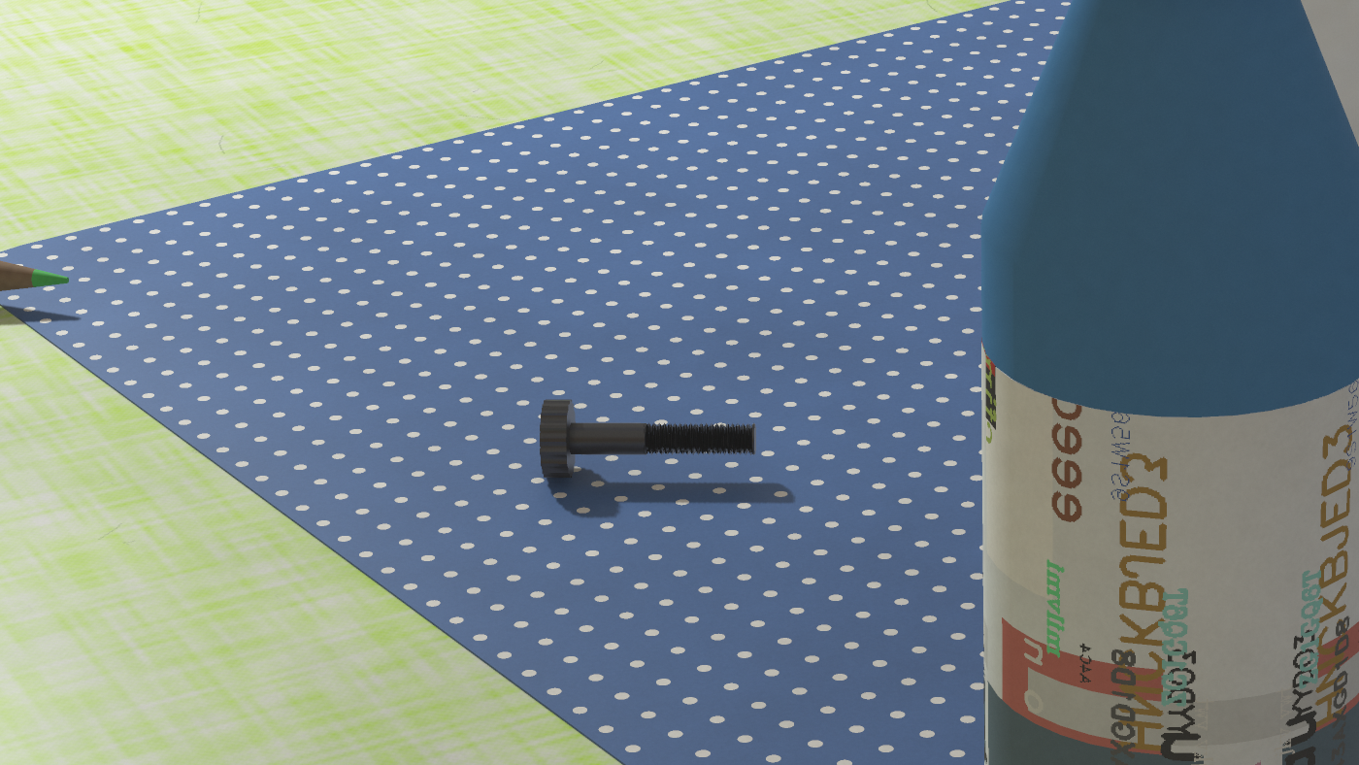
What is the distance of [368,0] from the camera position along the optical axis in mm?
977

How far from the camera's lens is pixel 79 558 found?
0.683 meters

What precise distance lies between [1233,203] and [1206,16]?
2.3cm

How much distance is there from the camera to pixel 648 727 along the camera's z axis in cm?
61.7

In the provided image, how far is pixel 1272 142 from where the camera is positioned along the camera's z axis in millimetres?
475

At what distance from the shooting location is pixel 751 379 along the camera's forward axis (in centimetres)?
74.4

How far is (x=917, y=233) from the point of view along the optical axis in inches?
31.96

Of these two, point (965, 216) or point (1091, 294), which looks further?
point (965, 216)

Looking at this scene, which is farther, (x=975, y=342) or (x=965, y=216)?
(x=965, y=216)

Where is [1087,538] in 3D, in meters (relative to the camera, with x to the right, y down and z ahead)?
(0.052, 0.020, 0.491)

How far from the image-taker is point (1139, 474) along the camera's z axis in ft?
1.589

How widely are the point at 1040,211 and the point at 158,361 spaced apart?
0.318 meters

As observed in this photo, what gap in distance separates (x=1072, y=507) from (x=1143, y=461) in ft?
0.042

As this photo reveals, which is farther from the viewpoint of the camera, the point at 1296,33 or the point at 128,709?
the point at 128,709

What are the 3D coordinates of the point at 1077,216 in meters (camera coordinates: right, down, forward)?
(0.050, -0.021, 0.479)

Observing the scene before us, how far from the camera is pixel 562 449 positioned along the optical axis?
69.7 cm

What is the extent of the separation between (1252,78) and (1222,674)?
78mm
